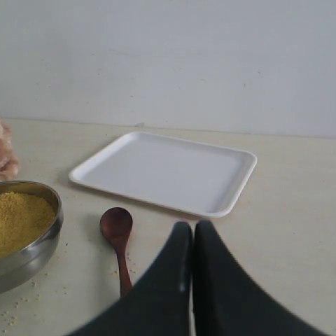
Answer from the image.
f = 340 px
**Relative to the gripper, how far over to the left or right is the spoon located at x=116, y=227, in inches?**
Left: 3.6 inches.

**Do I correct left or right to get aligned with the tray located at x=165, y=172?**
Left.

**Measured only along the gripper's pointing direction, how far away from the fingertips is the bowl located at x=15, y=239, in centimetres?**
20.1 centimetres.

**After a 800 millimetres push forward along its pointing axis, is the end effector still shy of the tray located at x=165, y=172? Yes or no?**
No.

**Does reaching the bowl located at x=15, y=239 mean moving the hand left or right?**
Left.

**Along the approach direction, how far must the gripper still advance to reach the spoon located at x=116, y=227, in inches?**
10.4 inches.

